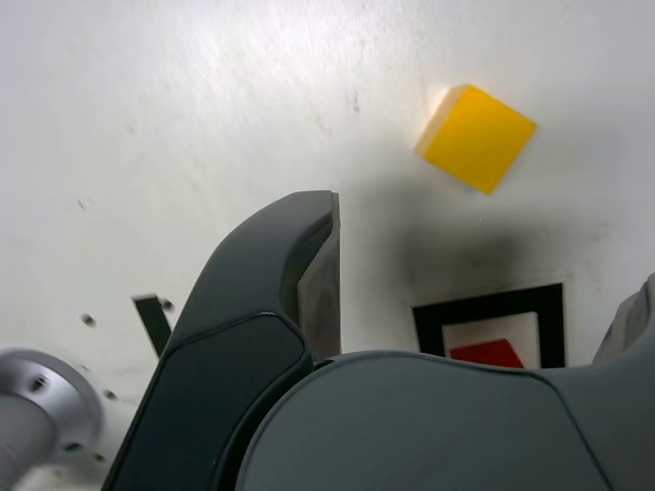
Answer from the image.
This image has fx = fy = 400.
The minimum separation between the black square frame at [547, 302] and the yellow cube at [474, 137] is 3.2 inches.
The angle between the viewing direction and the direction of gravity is 20°.
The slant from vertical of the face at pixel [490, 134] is 87°.
